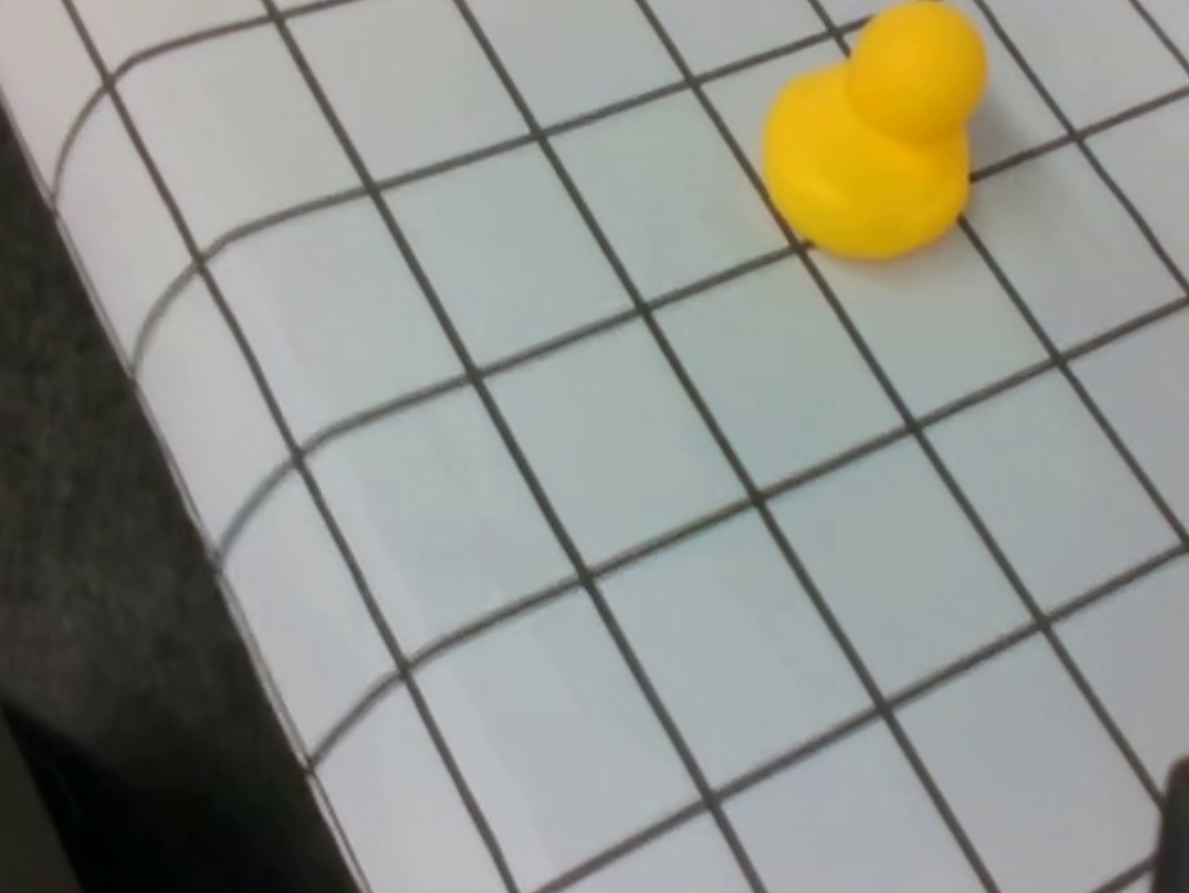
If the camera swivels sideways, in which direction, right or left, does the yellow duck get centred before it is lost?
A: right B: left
A
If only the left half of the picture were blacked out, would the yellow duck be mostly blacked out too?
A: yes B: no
B
